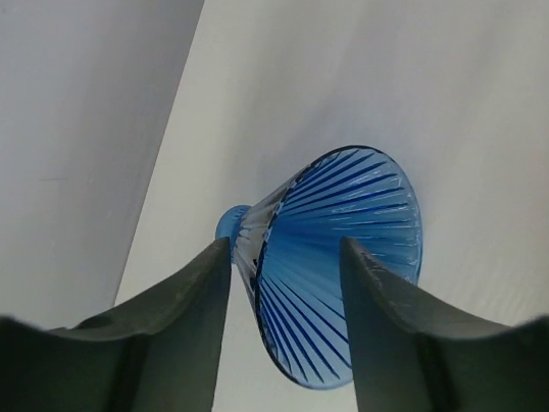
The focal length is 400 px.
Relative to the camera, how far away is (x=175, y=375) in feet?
0.260

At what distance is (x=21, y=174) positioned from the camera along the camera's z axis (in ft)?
0.774

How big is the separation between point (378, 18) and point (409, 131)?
0.192ft

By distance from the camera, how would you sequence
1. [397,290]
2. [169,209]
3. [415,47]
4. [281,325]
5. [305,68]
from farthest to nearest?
[169,209]
[305,68]
[415,47]
[281,325]
[397,290]

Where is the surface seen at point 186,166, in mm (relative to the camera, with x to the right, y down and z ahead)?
(-55, -24, 250)

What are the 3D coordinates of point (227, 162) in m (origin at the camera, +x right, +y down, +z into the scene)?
(-0.028, -0.026, 0.236)

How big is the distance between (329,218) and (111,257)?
0.190 metres

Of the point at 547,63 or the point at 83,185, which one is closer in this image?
the point at 547,63

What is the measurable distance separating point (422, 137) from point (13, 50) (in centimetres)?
20.9

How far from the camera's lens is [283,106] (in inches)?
8.57

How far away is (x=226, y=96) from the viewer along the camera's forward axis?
23.6 centimetres

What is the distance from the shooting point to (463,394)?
53mm

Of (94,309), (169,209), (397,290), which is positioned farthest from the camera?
(94,309)

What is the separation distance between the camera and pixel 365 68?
19.5 centimetres

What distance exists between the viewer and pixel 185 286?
3.98 inches

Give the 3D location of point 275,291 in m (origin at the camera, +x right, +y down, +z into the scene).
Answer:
(0.000, 0.035, 0.165)

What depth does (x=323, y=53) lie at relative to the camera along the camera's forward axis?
0.676 feet

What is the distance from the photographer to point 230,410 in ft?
0.774

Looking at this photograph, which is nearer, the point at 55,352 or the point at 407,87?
the point at 55,352

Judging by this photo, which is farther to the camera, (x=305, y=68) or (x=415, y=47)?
(x=305, y=68)

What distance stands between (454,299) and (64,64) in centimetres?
24.0

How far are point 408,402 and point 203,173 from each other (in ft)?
0.640

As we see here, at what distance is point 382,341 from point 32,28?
22.7 cm
